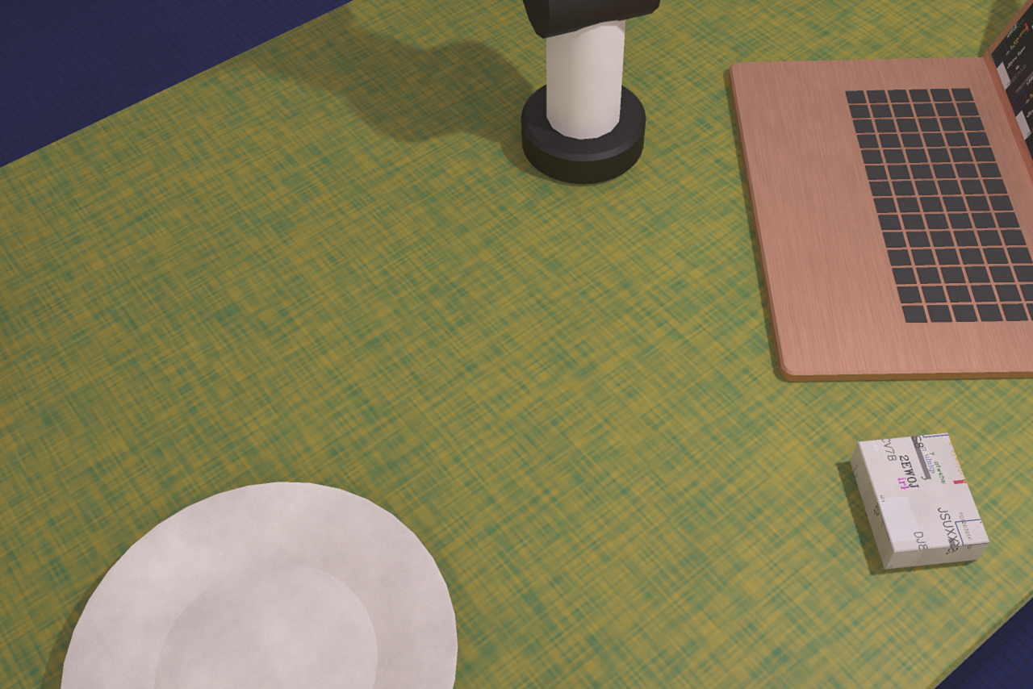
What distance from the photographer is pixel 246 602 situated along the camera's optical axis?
735 mm

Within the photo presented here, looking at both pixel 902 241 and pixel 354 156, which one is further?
pixel 354 156

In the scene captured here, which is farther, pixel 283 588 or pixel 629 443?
pixel 629 443

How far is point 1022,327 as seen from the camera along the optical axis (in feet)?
2.76

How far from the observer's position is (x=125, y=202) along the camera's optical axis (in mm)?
961

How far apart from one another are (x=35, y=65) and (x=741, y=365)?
6.537ft

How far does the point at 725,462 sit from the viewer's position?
792mm

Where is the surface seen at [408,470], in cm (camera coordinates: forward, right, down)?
(79.5, -7.7, 9.0)

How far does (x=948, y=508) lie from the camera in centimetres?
73.6

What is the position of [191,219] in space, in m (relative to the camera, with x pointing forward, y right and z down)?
(0.948, -0.277, -0.107)

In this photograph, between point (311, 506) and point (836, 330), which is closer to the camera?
point (311, 506)

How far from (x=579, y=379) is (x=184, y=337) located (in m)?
0.31

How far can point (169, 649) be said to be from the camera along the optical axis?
2.353 feet

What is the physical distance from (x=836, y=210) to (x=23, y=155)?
177.4cm

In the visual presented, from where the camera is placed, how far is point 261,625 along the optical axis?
2.378ft

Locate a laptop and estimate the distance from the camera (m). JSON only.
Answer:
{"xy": [895, 210], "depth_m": 0.914}

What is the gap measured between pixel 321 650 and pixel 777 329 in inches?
16.04

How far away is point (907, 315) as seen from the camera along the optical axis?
849 mm
